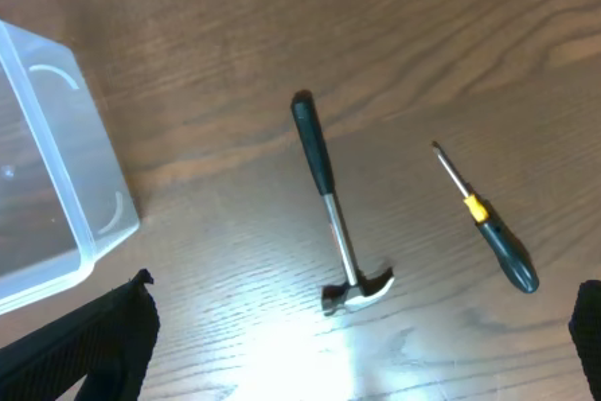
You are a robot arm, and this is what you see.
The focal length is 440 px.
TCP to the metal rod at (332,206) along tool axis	248 mm
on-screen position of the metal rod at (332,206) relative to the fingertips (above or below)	above
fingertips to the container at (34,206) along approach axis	238 mm
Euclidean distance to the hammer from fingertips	291 mm
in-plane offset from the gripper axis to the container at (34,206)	274 mm left, 117 mm down
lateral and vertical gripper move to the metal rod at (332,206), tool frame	25 mm left, 121 mm down
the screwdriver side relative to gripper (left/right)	right
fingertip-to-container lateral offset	274 mm left
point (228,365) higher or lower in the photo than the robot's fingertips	lower
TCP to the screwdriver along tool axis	227 mm
